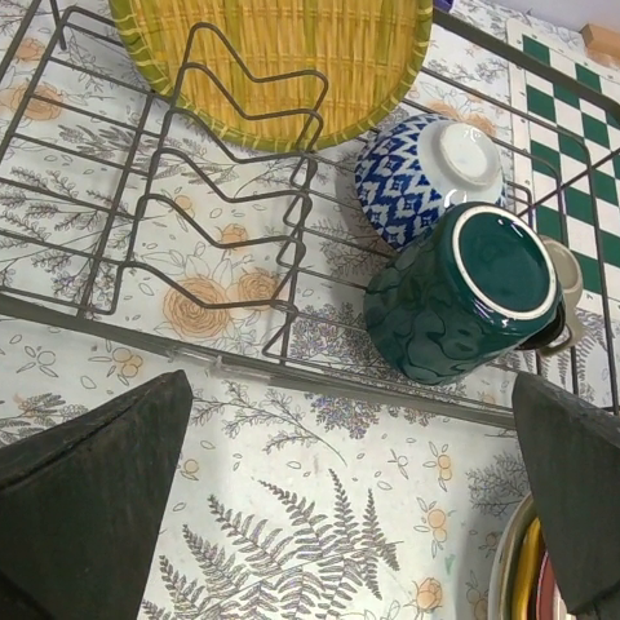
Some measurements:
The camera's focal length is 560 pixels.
the mug seen at x=460, y=297 physical width - 8 centimetres
object length the mug seen at x=460, y=297 - 11 centimetres
the dish rack camera distance - 30 centimetres
nearer of the mug seen at x=460, y=297 and the yellow plate seen at x=358, y=39 - The mug
